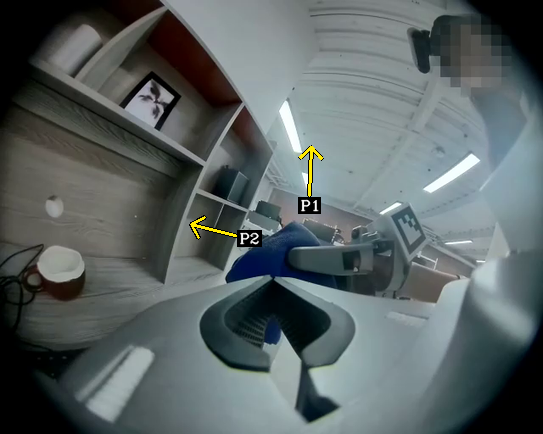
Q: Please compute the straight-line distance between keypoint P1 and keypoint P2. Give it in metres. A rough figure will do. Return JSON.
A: {"answer_m": 3.1}
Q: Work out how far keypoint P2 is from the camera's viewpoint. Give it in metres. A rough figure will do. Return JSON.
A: {"answer_m": 0.4}
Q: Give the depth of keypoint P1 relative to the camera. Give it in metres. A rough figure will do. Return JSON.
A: {"answer_m": 2.7}
